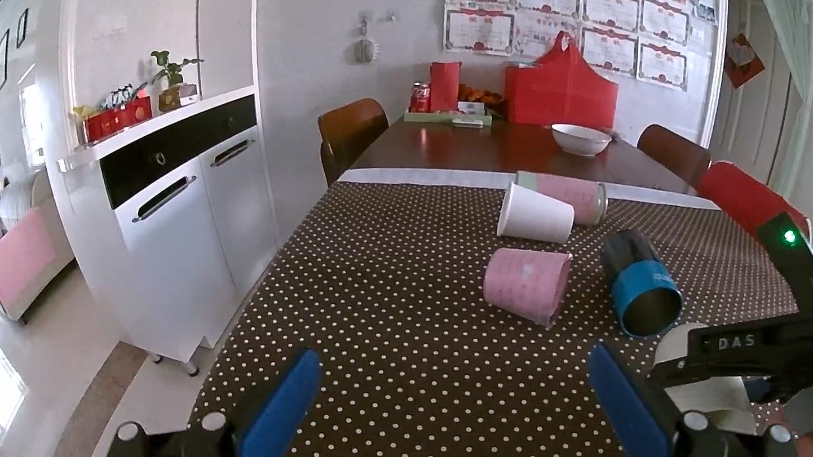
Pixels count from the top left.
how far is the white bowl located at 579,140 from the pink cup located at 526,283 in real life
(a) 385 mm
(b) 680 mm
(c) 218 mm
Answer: b
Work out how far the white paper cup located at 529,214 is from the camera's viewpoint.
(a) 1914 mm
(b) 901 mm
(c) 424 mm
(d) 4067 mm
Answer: c
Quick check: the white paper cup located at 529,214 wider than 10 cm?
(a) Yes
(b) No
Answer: b
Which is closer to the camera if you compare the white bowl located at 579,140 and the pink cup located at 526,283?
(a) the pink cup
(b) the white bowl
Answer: a
